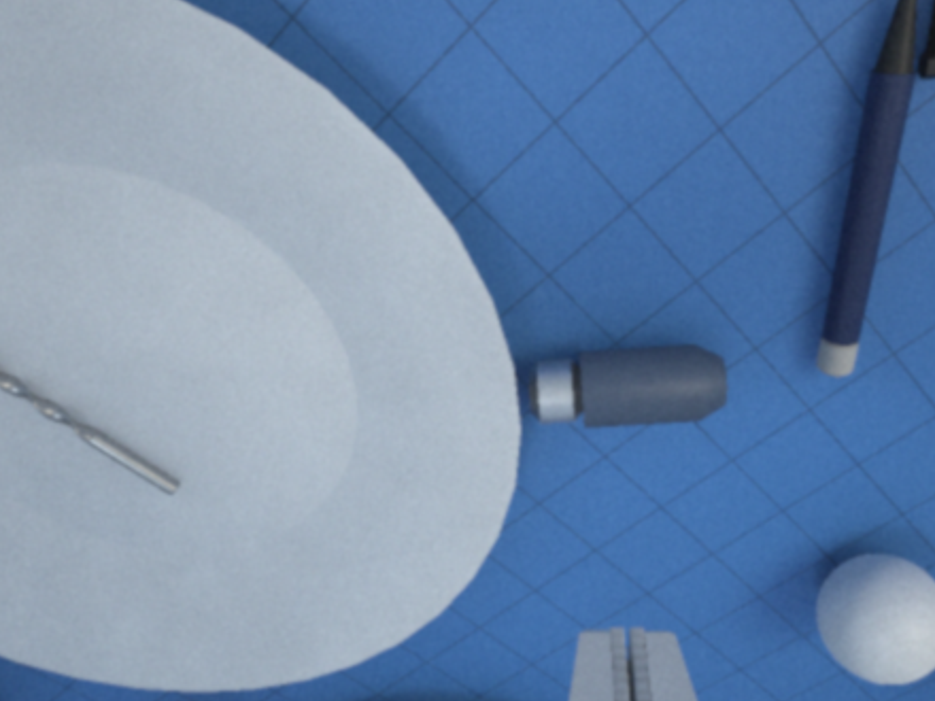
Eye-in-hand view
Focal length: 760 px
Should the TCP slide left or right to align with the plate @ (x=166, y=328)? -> left
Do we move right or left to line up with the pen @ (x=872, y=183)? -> right
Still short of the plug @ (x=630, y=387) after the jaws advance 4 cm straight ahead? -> yes
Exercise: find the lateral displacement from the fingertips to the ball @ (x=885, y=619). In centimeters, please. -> 8.5 cm right
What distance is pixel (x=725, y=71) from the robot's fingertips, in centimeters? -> 12.9 cm
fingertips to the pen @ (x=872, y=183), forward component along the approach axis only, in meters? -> 0.094 m
